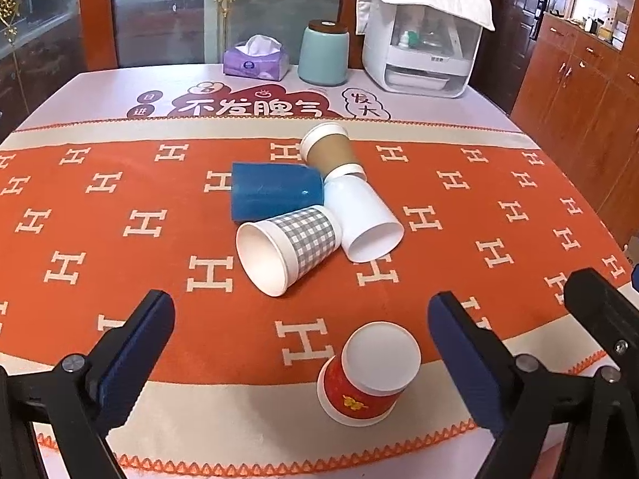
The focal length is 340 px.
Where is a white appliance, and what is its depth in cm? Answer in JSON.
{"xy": [420, 40], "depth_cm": 67.0}
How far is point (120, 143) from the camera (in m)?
0.487
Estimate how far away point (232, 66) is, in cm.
71.0
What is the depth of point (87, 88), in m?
0.656
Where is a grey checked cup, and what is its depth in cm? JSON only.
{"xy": [287, 249], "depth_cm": 28.3}
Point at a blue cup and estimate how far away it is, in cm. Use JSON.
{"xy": [276, 192], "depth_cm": 35.5}
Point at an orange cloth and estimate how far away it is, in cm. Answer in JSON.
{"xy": [93, 235], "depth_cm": 34.0}
